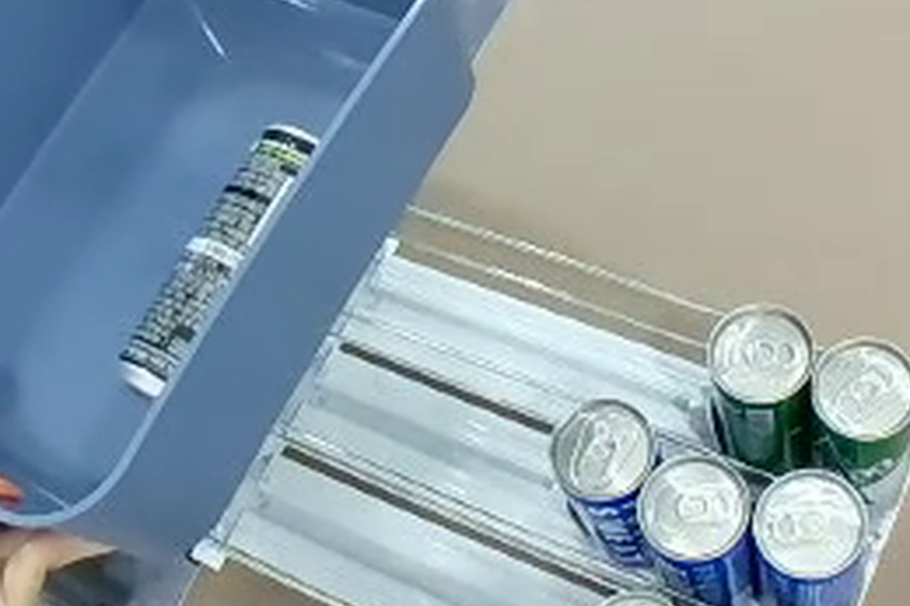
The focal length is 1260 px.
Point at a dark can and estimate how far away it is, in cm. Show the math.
Location: (603, 443)
Edge pixels: (558, 477), (645, 485)
Size in the image = sqrt((645 - 558)^2 + (485 - 477)^2) = 87 px
Real size ≈ 4.1 cm
Depth = focal length * real size / size in the image = 1260 * 4.1 / 87 = 59.4 cm
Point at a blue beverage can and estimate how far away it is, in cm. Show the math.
Location: (698, 495)
Edge pixels: (646, 537), (748, 532)
Size in the image = sqrt((748 - 646)^2 + (537 - 532)^2) = 102 px
Real size ≈ 4.6 cm
Depth = focal length * real size / size in the image = 1260 * 4.6 / 102 = 56.8 cm
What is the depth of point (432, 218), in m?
0.823
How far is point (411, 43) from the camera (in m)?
0.470
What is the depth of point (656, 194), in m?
0.801
